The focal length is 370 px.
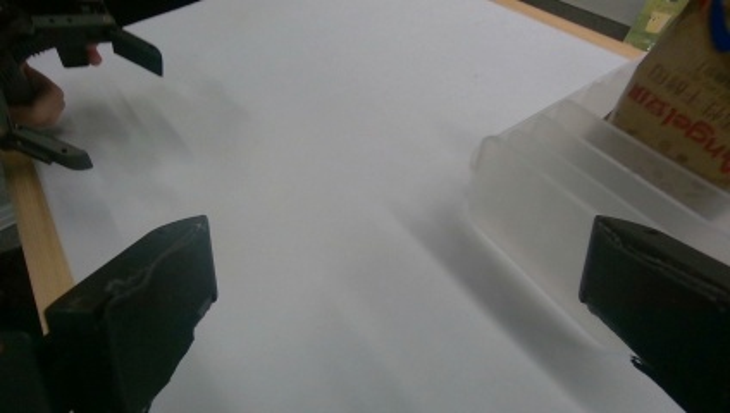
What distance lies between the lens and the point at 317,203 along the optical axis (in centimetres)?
27.9

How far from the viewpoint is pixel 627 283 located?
0.240 feet

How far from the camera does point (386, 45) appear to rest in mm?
400

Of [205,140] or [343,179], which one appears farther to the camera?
[205,140]

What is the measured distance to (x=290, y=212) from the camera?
276 millimetres

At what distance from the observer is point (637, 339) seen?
0.072 metres

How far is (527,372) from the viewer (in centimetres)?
20.6

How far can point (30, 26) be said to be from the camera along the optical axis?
0.256 metres

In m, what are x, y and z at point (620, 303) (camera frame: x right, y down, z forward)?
(0.052, 0.020, 0.075)

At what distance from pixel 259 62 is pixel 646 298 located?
40.1 cm

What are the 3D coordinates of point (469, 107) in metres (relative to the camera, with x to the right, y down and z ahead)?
(0.095, -0.090, 0.334)

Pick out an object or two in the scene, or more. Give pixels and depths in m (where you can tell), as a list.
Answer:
- bin [551, 176]
- bag [680, 95]: 0.182 m

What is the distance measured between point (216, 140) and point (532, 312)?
0.282 metres

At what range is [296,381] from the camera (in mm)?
207

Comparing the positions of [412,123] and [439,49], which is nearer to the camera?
[412,123]

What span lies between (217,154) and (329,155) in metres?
0.097

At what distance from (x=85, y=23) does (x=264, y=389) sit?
28.5 centimetres

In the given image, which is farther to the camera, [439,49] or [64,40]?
[439,49]
